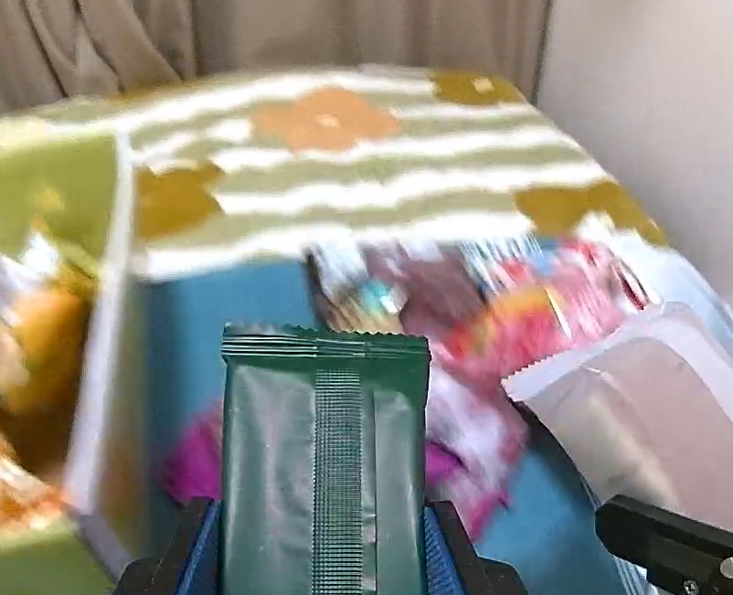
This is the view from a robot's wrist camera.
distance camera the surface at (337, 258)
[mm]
378 millimeters

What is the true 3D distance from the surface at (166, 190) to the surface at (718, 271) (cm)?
97.0 centimeters

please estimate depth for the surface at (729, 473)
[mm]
134 millimeters

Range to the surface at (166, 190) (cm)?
88.8 centimeters

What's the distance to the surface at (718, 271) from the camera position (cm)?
88.1 centimeters

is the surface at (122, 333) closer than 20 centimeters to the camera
no

